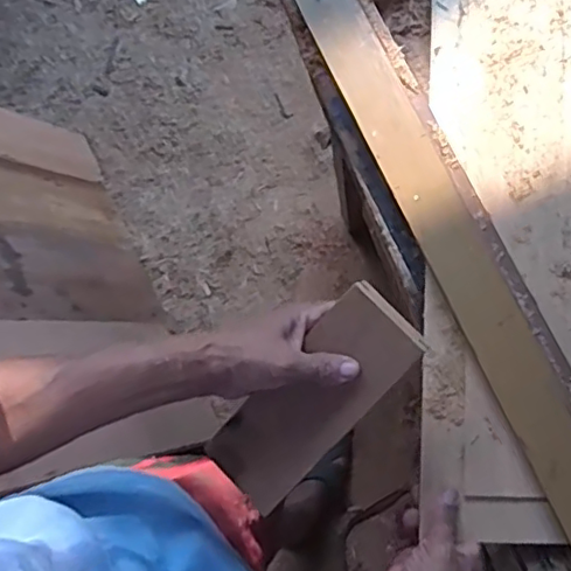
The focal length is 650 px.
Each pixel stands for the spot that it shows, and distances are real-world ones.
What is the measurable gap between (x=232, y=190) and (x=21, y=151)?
0.411 metres

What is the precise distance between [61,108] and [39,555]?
1.436m

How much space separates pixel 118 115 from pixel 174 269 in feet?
1.354

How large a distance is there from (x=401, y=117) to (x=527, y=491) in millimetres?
400

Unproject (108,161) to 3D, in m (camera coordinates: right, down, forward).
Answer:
(-0.383, -0.289, 1.617)

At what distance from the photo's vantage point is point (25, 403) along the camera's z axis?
511 mm

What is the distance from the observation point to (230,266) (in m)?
1.478

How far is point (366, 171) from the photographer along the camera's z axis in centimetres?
72.1

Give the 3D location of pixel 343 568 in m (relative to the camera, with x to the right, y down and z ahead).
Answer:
(0.127, 0.554, 1.324)

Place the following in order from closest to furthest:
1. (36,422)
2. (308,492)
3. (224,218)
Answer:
(36,422) → (308,492) → (224,218)

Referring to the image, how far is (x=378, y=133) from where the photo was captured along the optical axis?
68.9 centimetres

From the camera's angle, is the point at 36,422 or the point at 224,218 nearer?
the point at 36,422

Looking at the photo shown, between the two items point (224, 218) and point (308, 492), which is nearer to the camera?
point (308, 492)

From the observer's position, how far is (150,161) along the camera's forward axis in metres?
1.604

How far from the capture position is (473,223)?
0.644m

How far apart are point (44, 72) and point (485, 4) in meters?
1.278

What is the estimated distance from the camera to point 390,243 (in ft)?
2.329

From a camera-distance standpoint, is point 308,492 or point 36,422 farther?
point 308,492

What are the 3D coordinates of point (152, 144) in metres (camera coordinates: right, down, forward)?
(-0.288, -0.332, 1.611)

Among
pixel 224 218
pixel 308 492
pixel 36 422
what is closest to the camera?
pixel 36 422

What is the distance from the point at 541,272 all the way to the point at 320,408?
0.862 feet

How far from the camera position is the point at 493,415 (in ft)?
2.013

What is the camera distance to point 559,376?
0.599m
